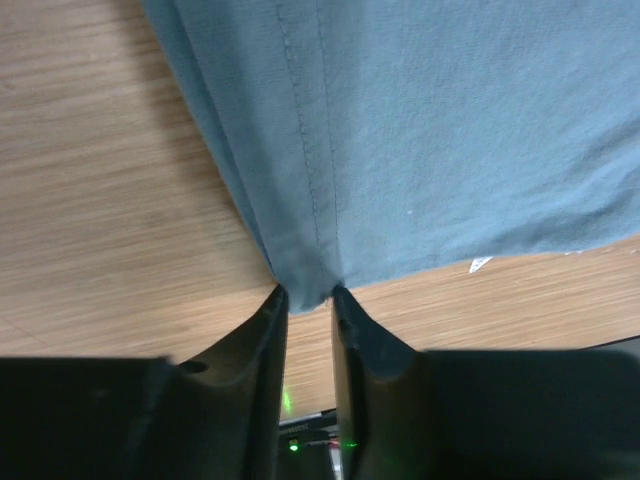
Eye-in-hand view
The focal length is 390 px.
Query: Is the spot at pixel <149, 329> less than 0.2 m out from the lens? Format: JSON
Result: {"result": true}
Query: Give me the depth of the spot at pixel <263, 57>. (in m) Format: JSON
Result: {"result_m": 0.072}
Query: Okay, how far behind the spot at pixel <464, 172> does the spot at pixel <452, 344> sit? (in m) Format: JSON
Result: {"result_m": 0.147}
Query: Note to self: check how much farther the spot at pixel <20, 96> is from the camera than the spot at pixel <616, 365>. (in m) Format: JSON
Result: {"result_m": 0.035}
